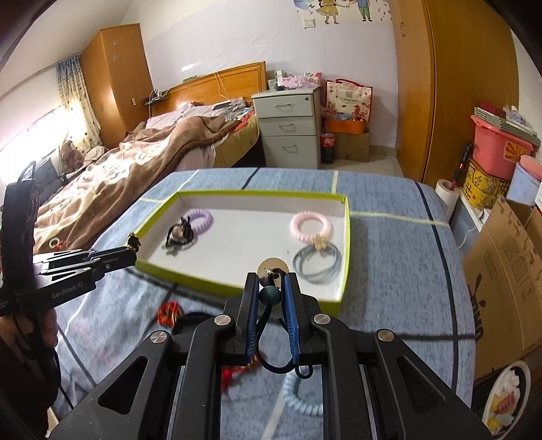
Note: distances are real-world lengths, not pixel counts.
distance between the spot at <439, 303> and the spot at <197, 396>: 0.223 m
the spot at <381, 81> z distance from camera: 1.123 m
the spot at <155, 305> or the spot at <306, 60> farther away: the spot at <306, 60>
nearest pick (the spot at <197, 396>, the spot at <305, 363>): the spot at <197, 396>
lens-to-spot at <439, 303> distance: 0.148 m
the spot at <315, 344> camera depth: 0.065 m
